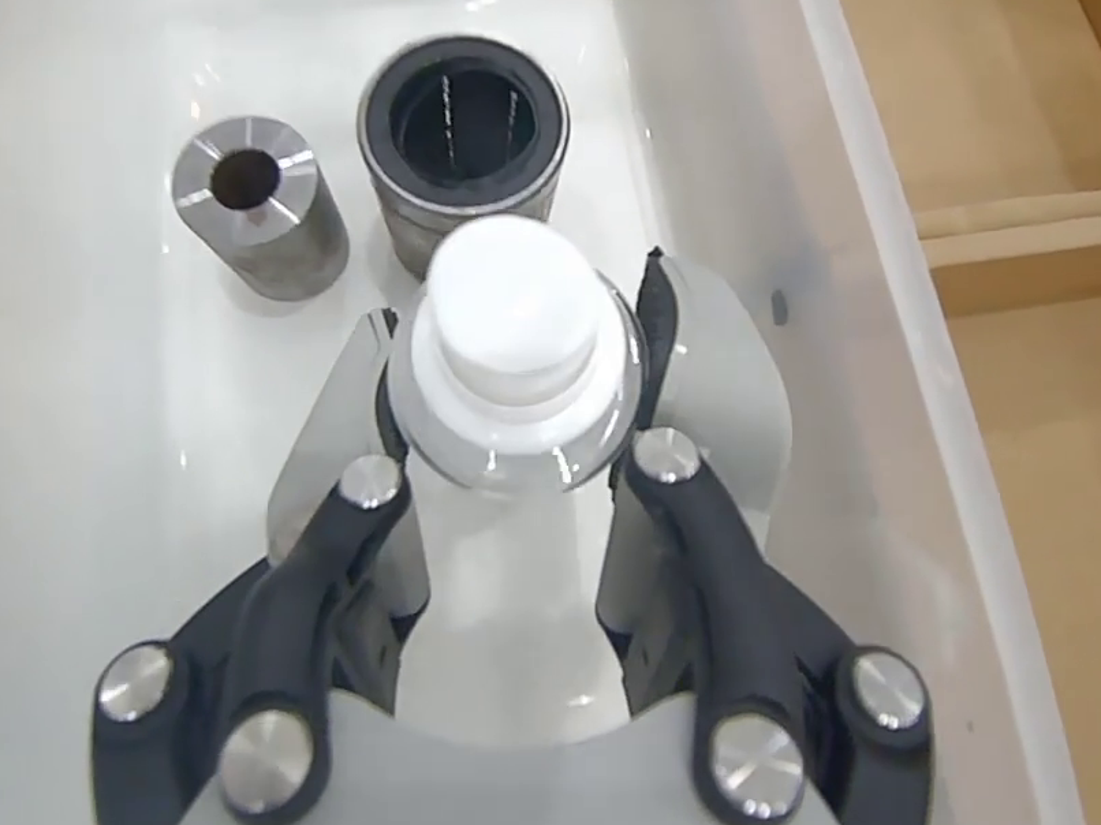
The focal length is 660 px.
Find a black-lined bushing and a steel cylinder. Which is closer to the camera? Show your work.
Black-lined bushing: at (463, 146), depth ≈ 19.3 cm
Steel cylinder: at (260, 205), depth ≈ 16.9 cm
Depths: 16.9 < 19.3
Answer: steel cylinder
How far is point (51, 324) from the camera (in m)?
0.164
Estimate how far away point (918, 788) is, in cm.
6.1
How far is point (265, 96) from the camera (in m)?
0.232
